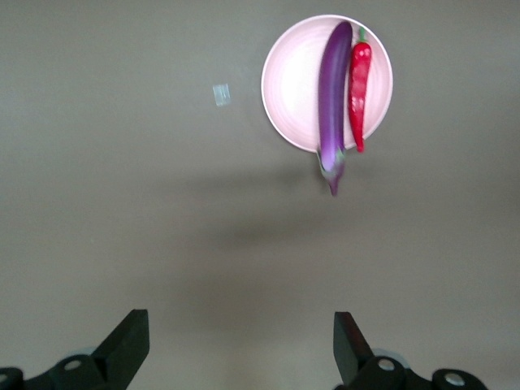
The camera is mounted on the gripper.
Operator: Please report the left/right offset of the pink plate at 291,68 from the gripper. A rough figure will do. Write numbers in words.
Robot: Five centimetres right
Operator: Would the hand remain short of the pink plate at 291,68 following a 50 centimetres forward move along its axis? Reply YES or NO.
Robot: NO
